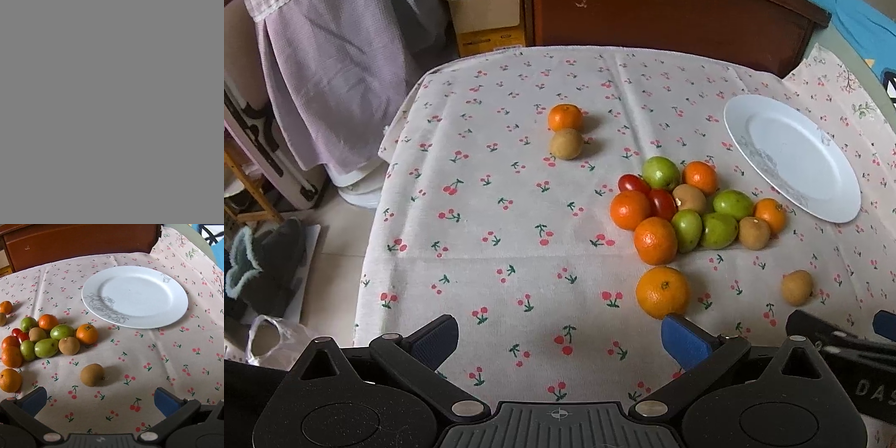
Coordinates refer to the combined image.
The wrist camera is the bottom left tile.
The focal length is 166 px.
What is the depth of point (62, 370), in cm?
22.1
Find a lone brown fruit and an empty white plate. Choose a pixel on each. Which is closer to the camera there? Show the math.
Lone brown fruit: at (92, 375), depth ≈ 19.1 cm
Empty white plate: at (176, 305), depth ≈ 27.4 cm
Compare the depths: 19.1 < 27.4
Closer to the camera: lone brown fruit
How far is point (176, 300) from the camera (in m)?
0.282
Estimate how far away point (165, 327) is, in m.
0.256
